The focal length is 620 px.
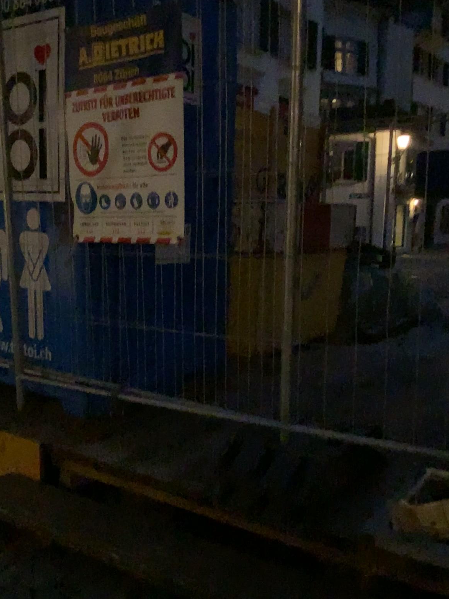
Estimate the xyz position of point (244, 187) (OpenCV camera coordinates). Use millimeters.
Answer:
(70, -388, 2158)

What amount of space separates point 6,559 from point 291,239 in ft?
5.91

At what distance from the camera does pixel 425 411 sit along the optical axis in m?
3.08

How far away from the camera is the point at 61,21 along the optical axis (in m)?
2.65

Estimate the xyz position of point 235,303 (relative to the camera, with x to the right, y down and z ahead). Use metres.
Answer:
(0.04, 0.02, 2.24)

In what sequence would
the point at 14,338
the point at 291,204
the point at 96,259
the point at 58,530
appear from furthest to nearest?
the point at 14,338 > the point at 96,259 > the point at 58,530 > the point at 291,204

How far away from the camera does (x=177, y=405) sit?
2335mm

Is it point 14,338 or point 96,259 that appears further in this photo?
point 14,338

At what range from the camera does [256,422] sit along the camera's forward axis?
221 cm

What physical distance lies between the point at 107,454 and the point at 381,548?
1.23 metres

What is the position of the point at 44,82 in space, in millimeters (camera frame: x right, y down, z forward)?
(-817, -982, 2798)

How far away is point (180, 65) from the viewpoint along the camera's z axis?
2265 millimetres

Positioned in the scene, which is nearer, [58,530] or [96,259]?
[58,530]

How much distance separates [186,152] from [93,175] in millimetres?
904

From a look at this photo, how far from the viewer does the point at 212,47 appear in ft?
10.6

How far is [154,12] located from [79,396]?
1706 mm

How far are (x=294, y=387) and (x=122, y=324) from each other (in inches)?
34.9

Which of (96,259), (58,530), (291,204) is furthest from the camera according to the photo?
(96,259)

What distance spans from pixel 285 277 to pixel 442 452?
0.85 meters

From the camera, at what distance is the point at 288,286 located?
6.93 feet

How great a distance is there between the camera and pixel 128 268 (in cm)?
271

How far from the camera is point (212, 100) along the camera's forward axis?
11.1 feet
